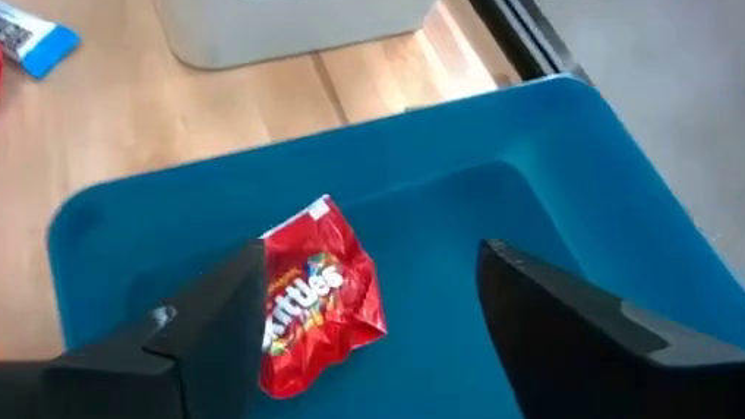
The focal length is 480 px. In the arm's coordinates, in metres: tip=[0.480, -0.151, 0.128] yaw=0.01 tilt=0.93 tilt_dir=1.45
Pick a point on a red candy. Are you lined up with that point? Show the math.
Red candy: at (324, 318)
Going straight down, the gripper lands at: (323, 362)
Offset right in the picture ~ 0.000 m
Offset up in the picture ~ 0.018 m
Picture right, in the arm's axes = (cos(yaw), sin(yaw)) = (cos(0.01), sin(0.01)) = (1.000, 0.010)
Picture up, in the arm's axes = (-sin(yaw), cos(yaw)) = (-0.010, 1.000)
Move = offset right * picture right + offset up * picture up = 0.000 * (1.000, 0.010) + 0.018 * (-0.010, 1.000) = (0.000, 0.018) m
Goal = tip + move = (0.480, -0.151) + (0.000, 0.018) = (0.480, -0.133) m
Length of the move = sqrt(0.000**2 + 0.018**2) = 0.018 m
Lined up (within 0.02 m)? 0.018 < 0.02, so yes
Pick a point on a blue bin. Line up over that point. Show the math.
Blue bin: at (513, 164)
Going straight down, the gripper lands at: (323, 362)
Offset right in the picture ~ 0.115 m
Offset up in the picture ~ 0.121 m
Picture right, in the arm's axes = (cos(yaw), sin(yaw)) = (cos(0.01), sin(0.01)) = (1.000, 0.010)
Picture up, in the arm's axes = (-sin(yaw), cos(yaw)) = (-0.010, 1.000)
Move = offset right * picture right + offset up * picture up = 0.115 * (1.000, 0.010) + 0.121 * (-0.010, 1.000) = (0.114, 0.122) m
Goal = tip + move = (0.480, -0.151) + (0.114, 0.122) = (0.594, -0.029) m
Length of the move = sqrt(0.114**2 + 0.122**2) = 0.167 m
Lined up before moving (within 0.02 m)? 0.167 >= 0.02, so no
